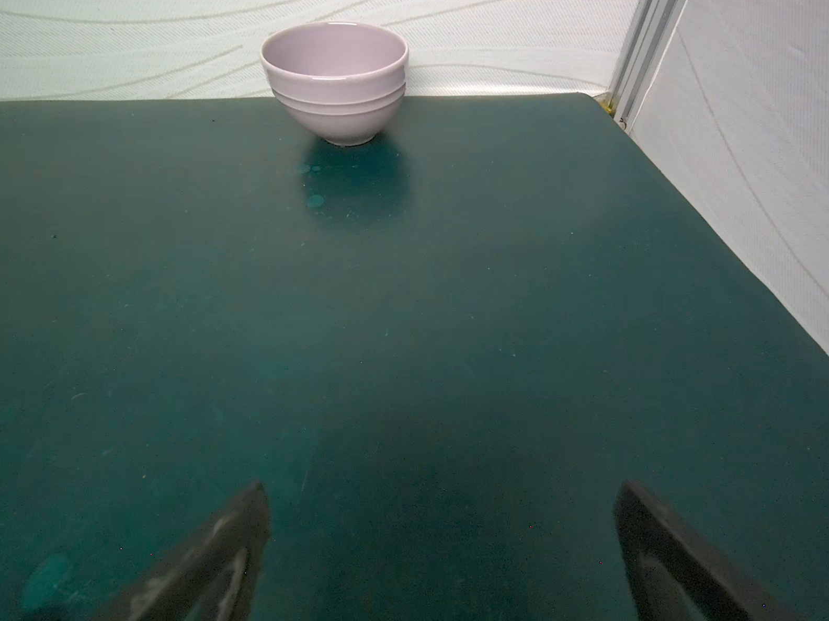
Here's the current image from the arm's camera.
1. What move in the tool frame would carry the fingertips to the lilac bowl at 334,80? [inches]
left 3.2 in; up 4.4 in; forward 10.1 in
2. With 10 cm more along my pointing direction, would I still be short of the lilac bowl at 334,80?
yes
